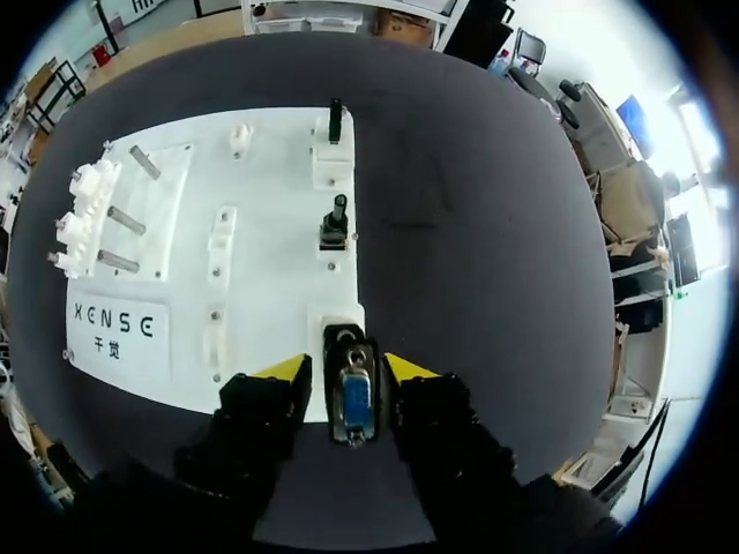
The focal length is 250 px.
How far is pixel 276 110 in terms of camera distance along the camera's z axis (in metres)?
0.18

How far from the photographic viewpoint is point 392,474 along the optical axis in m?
0.14

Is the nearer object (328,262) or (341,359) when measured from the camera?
(341,359)

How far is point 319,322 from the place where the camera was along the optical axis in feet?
0.51

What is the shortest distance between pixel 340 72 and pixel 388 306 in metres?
0.27

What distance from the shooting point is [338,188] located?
17.2 centimetres

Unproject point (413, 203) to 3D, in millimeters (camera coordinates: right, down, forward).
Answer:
(48, -55, 193)

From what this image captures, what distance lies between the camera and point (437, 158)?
0.21 m

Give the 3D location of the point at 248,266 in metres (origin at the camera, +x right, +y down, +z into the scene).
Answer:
(-0.072, -0.003, 0.153)

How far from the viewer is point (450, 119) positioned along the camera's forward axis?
22.8 cm

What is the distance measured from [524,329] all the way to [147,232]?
1.115 ft

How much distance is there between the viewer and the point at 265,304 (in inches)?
5.92

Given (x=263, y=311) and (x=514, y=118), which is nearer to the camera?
(x=263, y=311)

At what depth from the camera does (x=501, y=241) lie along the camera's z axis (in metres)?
0.20

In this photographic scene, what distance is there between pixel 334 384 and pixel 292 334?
0.224 ft

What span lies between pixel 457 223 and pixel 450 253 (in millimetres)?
30

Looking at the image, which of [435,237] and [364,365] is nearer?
[364,365]

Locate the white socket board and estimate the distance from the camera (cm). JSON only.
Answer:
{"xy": [271, 278], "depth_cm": 15.4}
